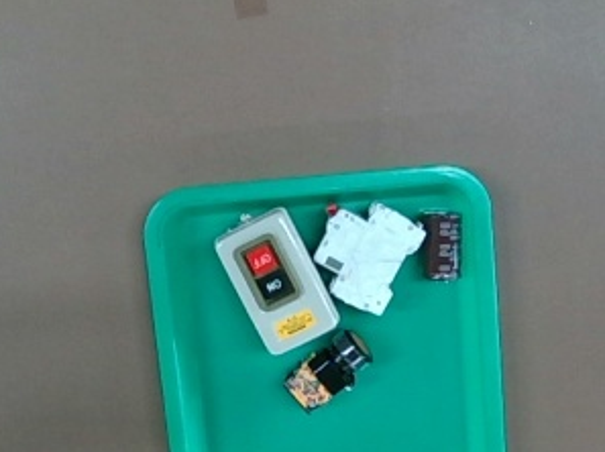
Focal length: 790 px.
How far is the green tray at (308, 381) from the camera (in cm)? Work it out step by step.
Real span ≈ 26.4 cm
Opposite edges: (164, 394), (499, 366)
Span in pixels = √((499 − 164)² + (394 − 366)²) = 336 px
Distance from the camera = focal length × real span ÷ span in pixels = 790 × 26.4 ÷ 336 = 62.1 cm
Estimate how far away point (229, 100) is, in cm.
60.9
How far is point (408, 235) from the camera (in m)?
0.595
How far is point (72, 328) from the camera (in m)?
0.634
